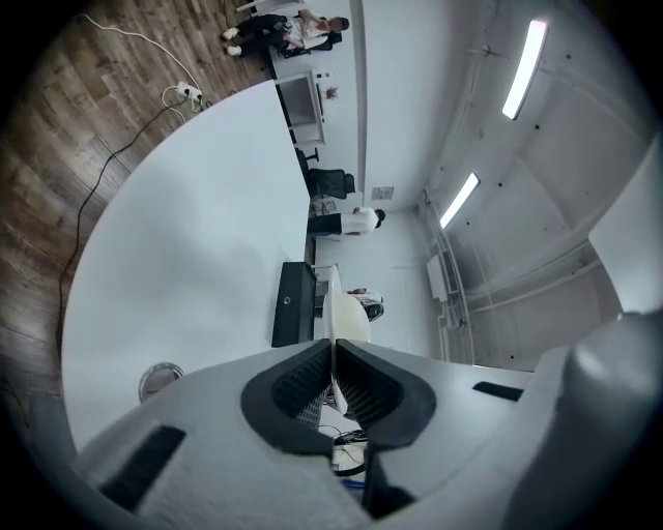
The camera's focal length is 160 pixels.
Measured from the camera, the spot at pixel x=315, y=244 is 417 cm away.
By my estimate, the spot at pixel x=468, y=204 is 234 cm from the camera.
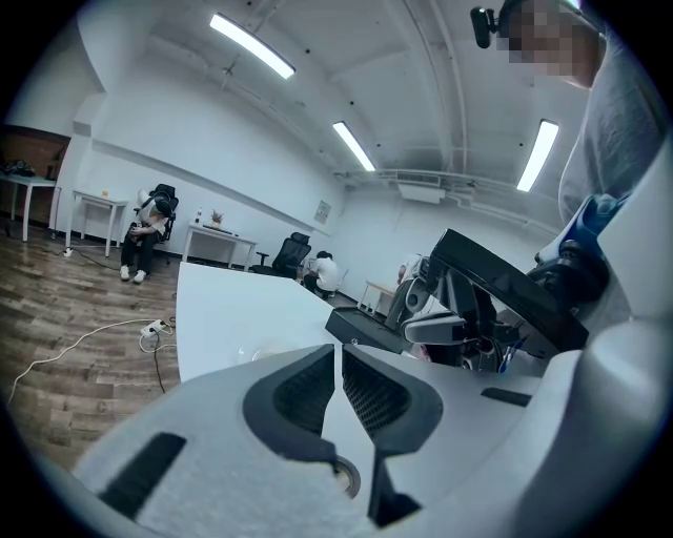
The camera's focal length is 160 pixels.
Measured from the camera, the spot at pixel x=323, y=208 is 415 cm away.
By my estimate, the spot at pixel x=352, y=133 is 198 cm from the camera.
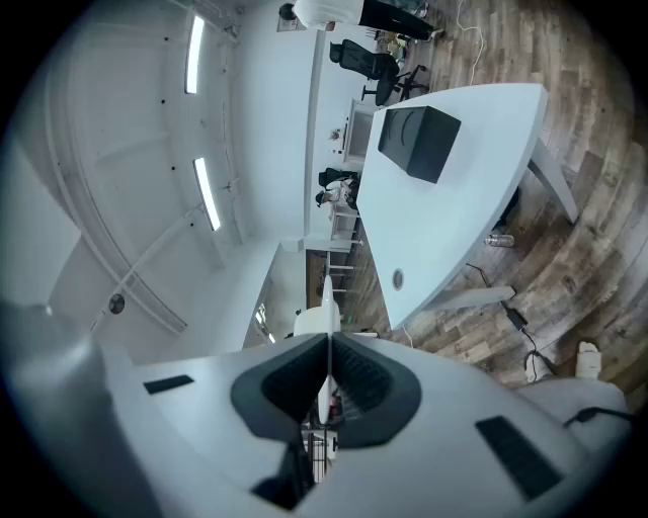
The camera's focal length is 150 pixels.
Measured from the camera, the spot at pixel x=245, y=125 is 231 cm away.
By my estimate, the spot at pixel x=457, y=230 is 22 cm from the camera.
